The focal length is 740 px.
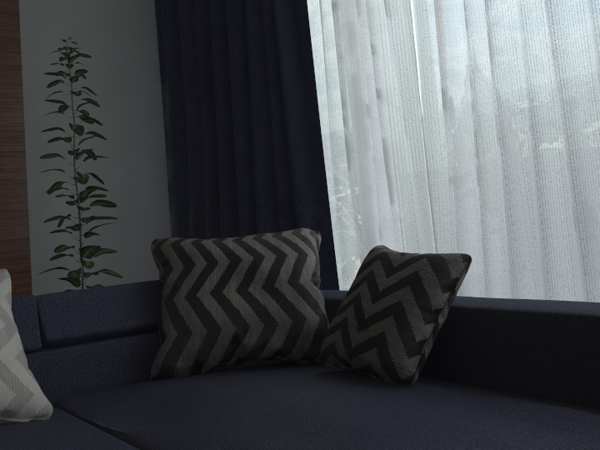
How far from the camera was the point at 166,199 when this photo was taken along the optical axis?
4.69 metres

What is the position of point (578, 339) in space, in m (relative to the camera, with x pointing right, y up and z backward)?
(0.64, -0.26, -1.73)

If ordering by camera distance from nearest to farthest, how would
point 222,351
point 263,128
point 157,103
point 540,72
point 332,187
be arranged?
point 222,351, point 540,72, point 332,187, point 263,128, point 157,103

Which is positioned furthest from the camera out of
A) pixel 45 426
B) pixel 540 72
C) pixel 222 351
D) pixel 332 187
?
pixel 332 187

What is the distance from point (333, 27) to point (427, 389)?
6.67 feet

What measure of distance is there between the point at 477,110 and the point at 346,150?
2.42 ft

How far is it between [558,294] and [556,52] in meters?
0.81

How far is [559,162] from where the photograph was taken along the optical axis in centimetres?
251

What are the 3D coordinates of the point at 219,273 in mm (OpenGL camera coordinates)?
(-261, -156, -2411)

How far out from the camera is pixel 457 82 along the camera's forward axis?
2.78 metres

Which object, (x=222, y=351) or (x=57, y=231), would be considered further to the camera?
(x=57, y=231)

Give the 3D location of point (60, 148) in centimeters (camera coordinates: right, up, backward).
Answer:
(-142, 45, -430)

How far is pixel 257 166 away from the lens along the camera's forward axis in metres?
3.76

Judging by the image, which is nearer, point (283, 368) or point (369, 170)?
point (283, 368)

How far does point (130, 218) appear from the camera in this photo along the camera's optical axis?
455cm

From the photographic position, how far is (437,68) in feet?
9.51

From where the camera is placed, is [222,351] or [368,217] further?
[368,217]

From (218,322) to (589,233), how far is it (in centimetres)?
121

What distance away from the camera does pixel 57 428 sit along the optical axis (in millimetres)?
1841

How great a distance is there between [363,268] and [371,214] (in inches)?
41.5

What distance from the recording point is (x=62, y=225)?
430cm

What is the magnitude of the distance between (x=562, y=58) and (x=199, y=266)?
1366mm

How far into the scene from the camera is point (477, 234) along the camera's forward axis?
2.81 metres
